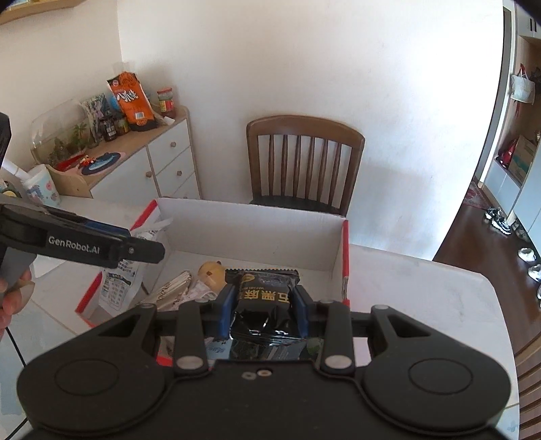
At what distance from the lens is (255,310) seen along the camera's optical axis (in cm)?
12.5

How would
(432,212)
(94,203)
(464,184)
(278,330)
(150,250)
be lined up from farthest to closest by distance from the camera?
(432,212) → (464,184) → (94,203) → (150,250) → (278,330)

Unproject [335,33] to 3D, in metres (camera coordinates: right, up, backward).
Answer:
(0.241, 0.687, -0.648)

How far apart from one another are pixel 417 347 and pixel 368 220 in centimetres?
116.5

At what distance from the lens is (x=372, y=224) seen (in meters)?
1.143

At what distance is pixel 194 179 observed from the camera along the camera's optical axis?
46.36 inches

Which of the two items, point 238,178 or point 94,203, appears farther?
point 238,178

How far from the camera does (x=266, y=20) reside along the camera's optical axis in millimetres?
667

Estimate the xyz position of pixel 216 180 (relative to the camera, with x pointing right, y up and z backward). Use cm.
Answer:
(-23.9, 25.0, -119.9)

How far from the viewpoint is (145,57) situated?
83.1cm

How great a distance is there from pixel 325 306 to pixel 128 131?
1076 millimetres

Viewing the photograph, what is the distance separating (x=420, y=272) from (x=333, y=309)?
0.374 m

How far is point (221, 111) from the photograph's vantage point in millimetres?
959

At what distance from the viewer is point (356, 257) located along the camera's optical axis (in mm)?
403

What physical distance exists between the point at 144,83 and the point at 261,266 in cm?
107.0

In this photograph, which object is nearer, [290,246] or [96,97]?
[290,246]

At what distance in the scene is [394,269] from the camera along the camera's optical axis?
1.248 ft

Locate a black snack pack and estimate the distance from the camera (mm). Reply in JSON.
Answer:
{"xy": [263, 297], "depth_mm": 129}
